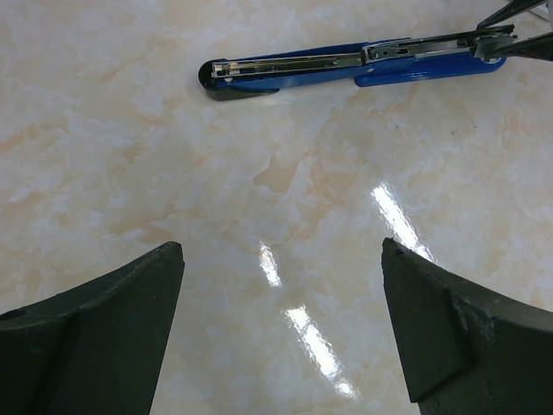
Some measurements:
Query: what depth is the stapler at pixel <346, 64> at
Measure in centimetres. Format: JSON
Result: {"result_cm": 30.2}
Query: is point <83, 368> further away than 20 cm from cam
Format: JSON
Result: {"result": false}
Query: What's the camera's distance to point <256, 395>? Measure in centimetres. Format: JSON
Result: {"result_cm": 28.3}
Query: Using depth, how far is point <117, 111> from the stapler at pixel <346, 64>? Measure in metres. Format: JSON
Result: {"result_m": 0.200}
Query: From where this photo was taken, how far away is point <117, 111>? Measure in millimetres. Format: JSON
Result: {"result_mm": 303}
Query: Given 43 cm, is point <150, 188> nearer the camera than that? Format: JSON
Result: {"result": true}
